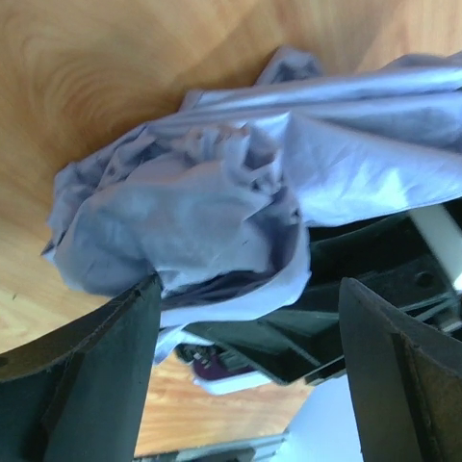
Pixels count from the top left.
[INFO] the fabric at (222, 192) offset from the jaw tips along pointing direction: 2 centimetres
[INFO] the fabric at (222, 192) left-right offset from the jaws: 1 centimetre to the left
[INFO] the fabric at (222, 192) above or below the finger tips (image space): above
